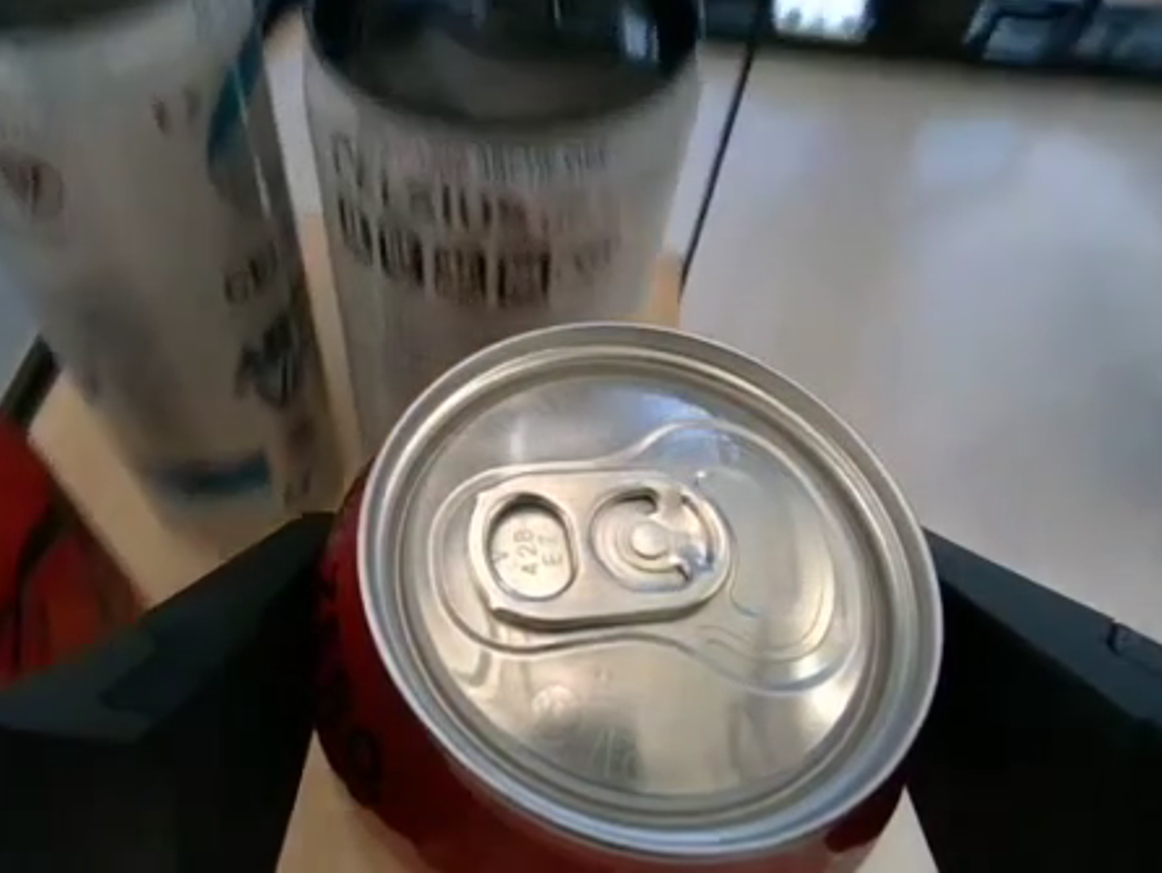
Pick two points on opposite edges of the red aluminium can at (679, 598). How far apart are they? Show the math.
True span ≈ 5.8 cm
Edge pixels: (324, 598), (939, 598)
Span in the image = 939 - 324 = 615 px
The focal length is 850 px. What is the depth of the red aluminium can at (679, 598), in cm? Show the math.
Distance from the camera = focal length × true span / span in the image = 850 × 5.8 / 615 = 8.0 cm
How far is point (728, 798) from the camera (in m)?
0.07
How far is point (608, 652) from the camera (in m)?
0.07
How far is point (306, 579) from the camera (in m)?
0.09
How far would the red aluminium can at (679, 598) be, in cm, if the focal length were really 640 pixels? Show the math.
Distance from the camera = focal length × true span / span in the image = 640 × 5.8 / 615 = 6.0 cm
